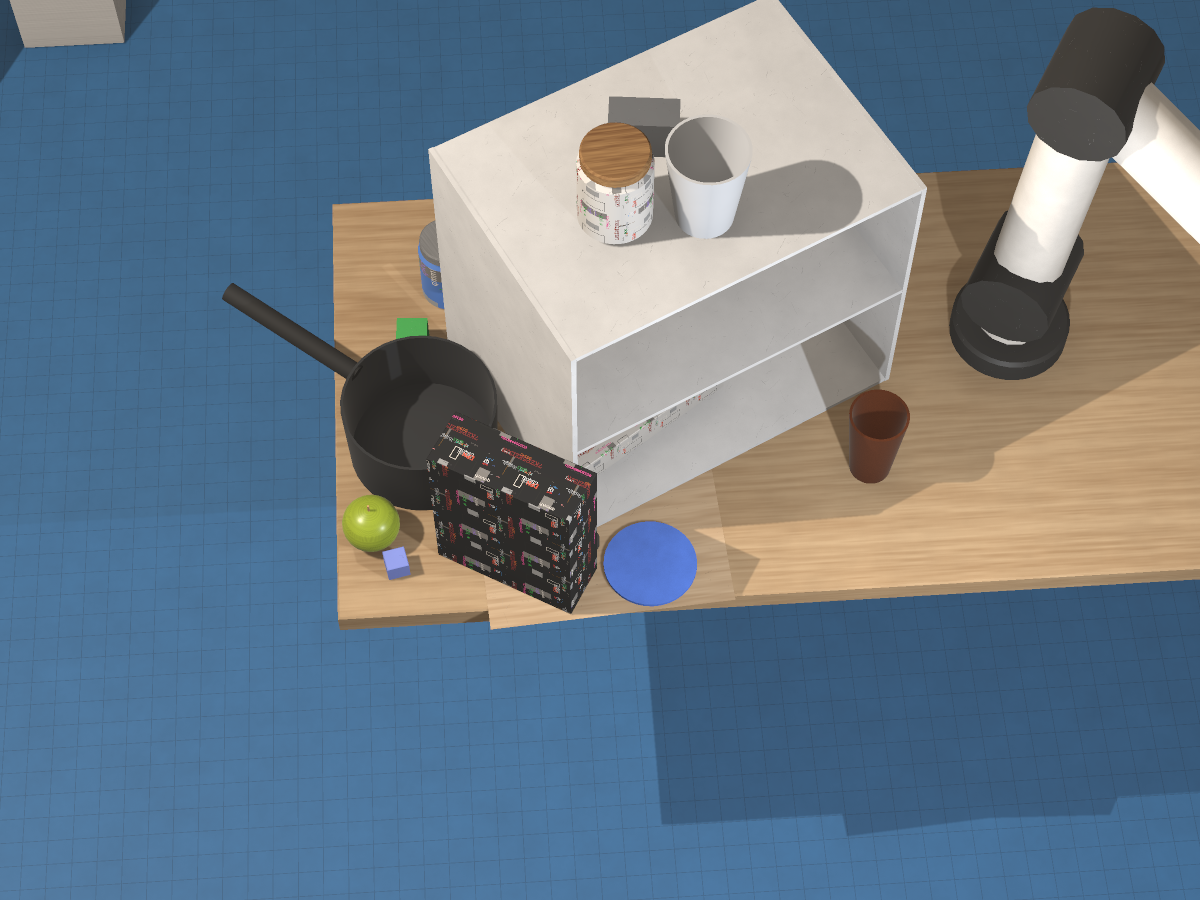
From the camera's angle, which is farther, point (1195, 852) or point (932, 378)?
point (1195, 852)

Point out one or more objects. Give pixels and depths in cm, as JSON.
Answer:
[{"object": "cube", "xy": [396, 563], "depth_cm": 258.2}, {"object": "jar", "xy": [615, 183], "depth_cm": 228.5}]

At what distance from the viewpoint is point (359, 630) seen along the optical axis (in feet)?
10.730

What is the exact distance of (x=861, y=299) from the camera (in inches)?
100.69

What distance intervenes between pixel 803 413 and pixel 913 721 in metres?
0.675

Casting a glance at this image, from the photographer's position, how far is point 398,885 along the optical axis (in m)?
3.090

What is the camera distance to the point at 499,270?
94.26 inches

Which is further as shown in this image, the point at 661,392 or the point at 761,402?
the point at 761,402

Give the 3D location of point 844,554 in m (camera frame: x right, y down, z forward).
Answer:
(0.266, 0.114, 2.615)

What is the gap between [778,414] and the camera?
2.696 m

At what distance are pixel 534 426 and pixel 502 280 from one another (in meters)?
0.213

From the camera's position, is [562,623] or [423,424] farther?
[562,623]

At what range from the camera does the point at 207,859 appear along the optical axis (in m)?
3.107

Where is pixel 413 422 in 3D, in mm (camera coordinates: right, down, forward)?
(-209, -31, 2692)

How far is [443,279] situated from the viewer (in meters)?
2.627

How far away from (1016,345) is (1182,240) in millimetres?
275

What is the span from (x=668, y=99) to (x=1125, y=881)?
1.292 m

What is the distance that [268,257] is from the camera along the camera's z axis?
11.732 ft
